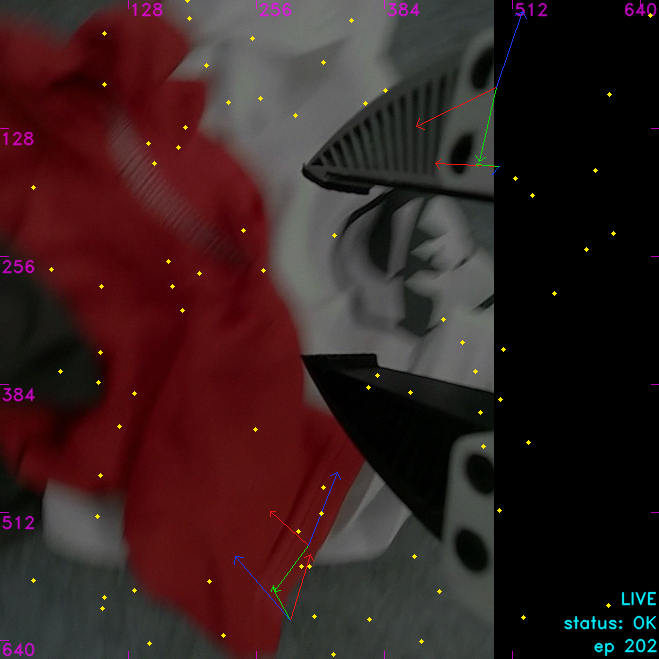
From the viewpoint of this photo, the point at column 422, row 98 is 84mm away.
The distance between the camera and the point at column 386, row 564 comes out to 231mm.
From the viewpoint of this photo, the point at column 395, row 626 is 229mm away.
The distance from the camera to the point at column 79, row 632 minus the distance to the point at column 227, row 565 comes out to 39mm.
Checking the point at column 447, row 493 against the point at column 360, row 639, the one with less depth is the point at column 447, row 493.
